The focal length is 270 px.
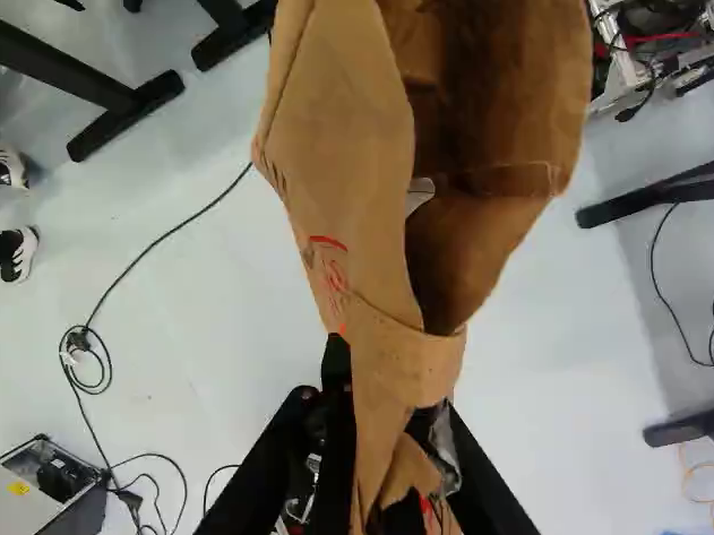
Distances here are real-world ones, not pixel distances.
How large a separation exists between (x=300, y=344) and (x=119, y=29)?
1.46m

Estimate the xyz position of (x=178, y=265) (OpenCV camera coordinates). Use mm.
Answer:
(-752, -8, 1165)

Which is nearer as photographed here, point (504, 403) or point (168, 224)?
point (504, 403)

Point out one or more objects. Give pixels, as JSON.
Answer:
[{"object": "open bag", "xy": [357, 167]}]

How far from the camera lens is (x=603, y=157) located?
2.865 feet

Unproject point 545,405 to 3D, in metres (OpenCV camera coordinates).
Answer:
(0.727, 0.531, 0.984)

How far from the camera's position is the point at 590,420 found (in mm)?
961

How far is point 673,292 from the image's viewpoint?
2.866 feet

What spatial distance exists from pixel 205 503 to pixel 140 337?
34.25 inches

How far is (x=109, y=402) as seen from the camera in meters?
1.29

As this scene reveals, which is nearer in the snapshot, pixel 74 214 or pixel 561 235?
pixel 561 235

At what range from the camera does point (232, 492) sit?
8.5 cm

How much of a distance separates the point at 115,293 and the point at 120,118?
2.397 feet

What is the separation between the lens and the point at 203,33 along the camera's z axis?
41.35 inches

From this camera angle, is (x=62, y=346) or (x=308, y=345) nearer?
(x=308, y=345)

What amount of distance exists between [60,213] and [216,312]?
0.86m

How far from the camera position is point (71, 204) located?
3.996ft

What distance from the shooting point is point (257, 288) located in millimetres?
1120
